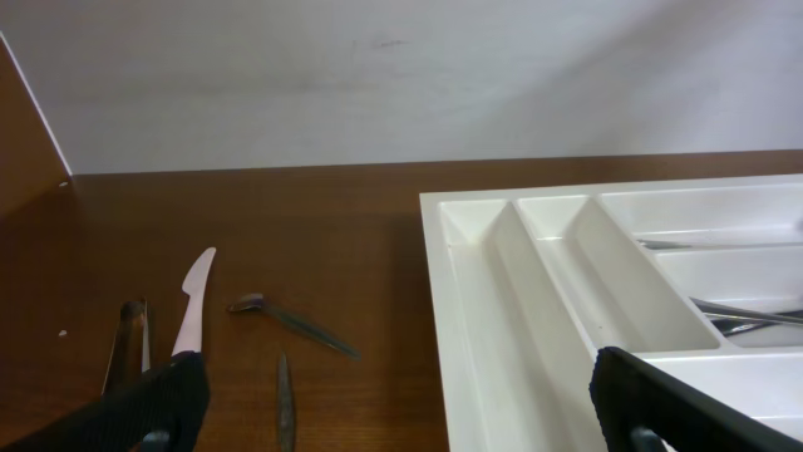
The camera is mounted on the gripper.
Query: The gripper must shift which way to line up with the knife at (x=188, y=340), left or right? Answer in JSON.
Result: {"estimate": "left"}
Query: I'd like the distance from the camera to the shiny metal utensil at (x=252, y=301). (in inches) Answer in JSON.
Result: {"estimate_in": 14.3}
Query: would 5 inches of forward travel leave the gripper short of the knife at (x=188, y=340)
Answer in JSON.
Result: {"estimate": true}
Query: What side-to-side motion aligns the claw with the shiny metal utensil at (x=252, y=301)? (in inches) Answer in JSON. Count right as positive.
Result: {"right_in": -5.3}
